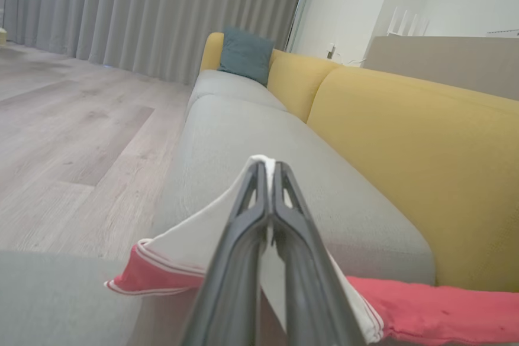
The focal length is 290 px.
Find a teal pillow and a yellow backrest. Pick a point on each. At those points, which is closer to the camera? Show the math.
Teal pillow: pixel (245, 54), depth: about 255.6 cm
Yellow backrest: pixel (500, 173), depth: about 55.7 cm
Comparison: 55.7 < 255.6
Answer: yellow backrest
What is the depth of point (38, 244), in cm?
73.6
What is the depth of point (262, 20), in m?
3.396
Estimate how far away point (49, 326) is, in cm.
22.1
